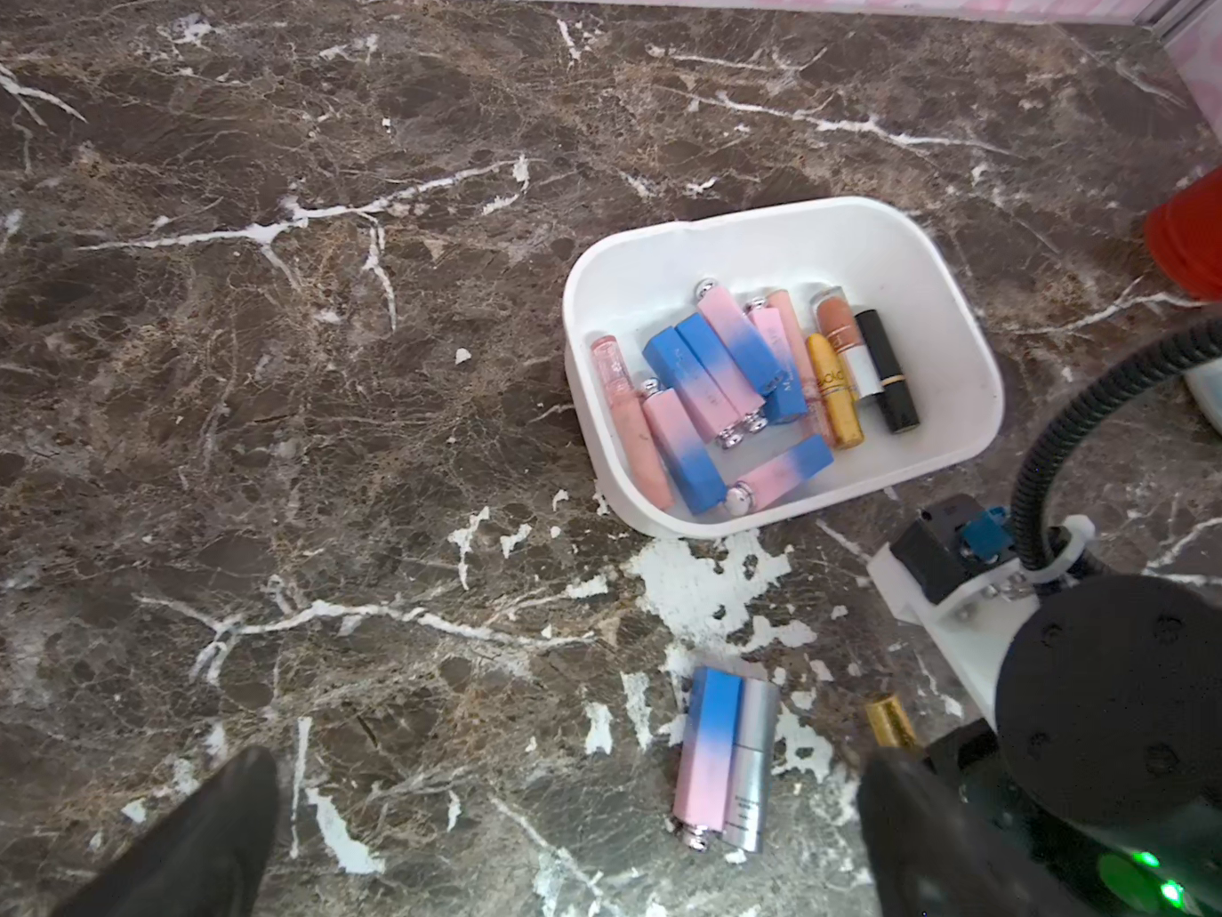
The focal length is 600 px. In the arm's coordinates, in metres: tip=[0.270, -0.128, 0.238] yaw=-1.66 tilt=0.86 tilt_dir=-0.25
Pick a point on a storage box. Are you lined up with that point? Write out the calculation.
Storage box: pixel (752, 216)
Where the gripper would land, going straight down: (489, 717)
Offset right in the image ≈ 0.141 m
Offset up in the image ≈ 0.256 m
Image right, in the arm's axes = (cos(yaw), sin(yaw)) = (cos(-1.66), sin(-1.66)) = (-0.089, -0.996)
Image up, in the arm's axes = (-sin(yaw), cos(yaw)) = (0.996, -0.089)
Move = offset right * image right + offset up * image up = 0.141 * (-0.089, -0.996) + 0.256 * (0.996, -0.089) = (0.242, -0.163) m
Target = tip + move = (0.270, -0.128) + (0.242, -0.163) = (0.512, -0.291) m
Length of the move = sqrt(0.242^2 + (-0.163)^2) = 0.292 m
Lined up (within 0.02 m)? 0.292 >= 0.02, so no
